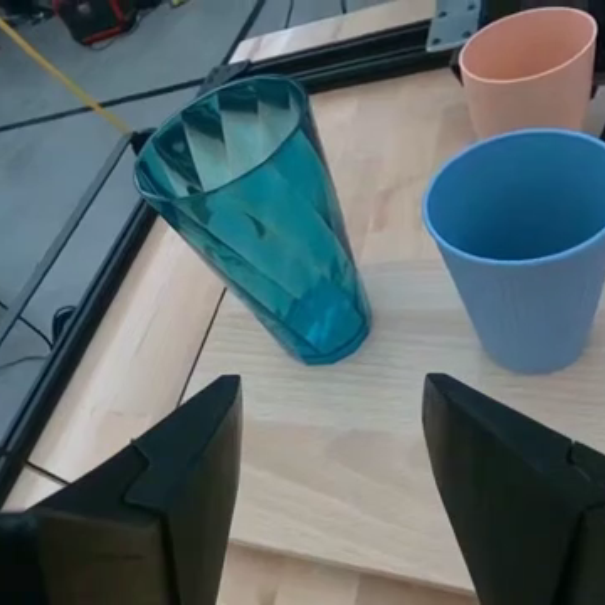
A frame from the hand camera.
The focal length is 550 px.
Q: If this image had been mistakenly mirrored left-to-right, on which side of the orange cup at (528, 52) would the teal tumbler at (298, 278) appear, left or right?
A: right
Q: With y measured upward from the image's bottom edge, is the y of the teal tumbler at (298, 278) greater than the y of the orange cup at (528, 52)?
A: no
